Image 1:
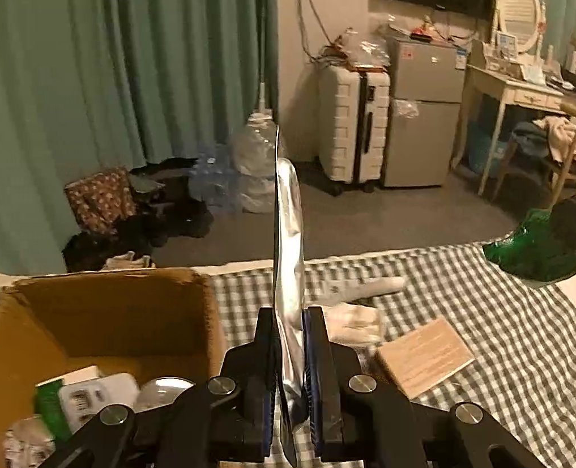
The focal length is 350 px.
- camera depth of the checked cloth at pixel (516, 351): 14.9 inches.
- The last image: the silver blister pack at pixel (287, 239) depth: 4.0 inches.
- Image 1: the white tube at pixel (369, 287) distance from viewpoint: 17.9 inches.
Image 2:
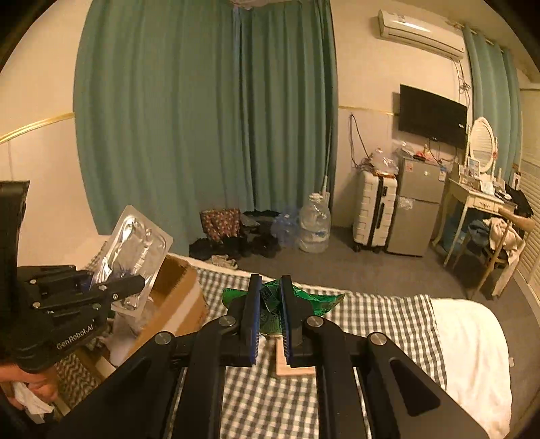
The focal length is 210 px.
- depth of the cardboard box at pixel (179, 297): 12.4 inches.
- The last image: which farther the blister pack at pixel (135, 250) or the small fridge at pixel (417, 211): The small fridge.
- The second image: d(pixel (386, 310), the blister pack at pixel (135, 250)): 19.1 inches.
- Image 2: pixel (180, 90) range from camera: 42.2 inches.
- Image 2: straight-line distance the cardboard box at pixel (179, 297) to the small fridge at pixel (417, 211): 64.4 inches.
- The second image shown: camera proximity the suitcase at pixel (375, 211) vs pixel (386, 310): Pixel (386, 310).
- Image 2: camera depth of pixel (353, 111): 59.3 inches.
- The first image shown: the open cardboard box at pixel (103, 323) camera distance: 12.9 inches.
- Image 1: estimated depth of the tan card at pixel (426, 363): 13.9 inches.
